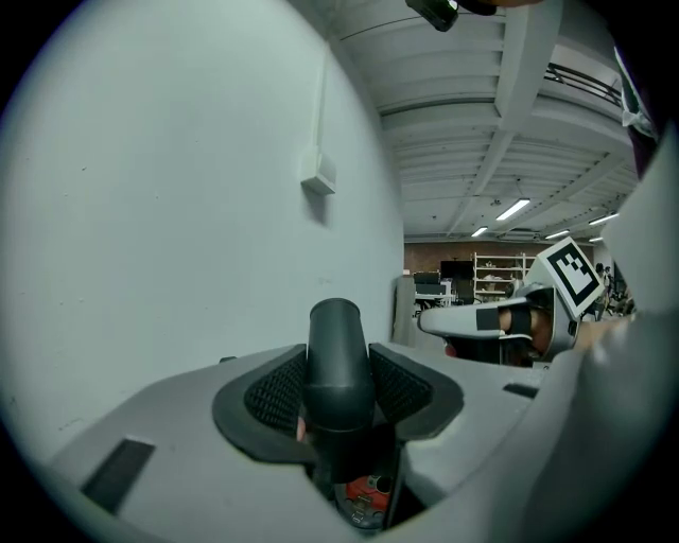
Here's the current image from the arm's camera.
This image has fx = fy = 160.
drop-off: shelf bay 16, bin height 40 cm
<question>distance from the dark wand at pixel (337,361) to point (453,150)?</question>
<answer>~243.8 cm</answer>
<question>I'd like the distance from the camera to point (197,355).</question>
<answer>~15.3 cm</answer>
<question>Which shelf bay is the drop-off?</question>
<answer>Shelf bay 16</answer>
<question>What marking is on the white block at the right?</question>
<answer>It has a black and white square fiducial pattern.</answer>
<question>Which has more distance from the camera: point (240,226) or the dark wand at pixel (337,361)?</question>
<answer>point (240,226)</answer>
<question>What's the distance to point (416,187) from the camera position?</question>
<answer>~240.5 cm</answer>
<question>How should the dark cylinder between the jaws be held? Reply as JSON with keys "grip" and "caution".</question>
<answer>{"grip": "close both jaws evenly around its sides", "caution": "keep it steady and avoid knocking it on the wall"}</answer>
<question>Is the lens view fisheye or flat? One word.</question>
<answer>Fisheye</answer>
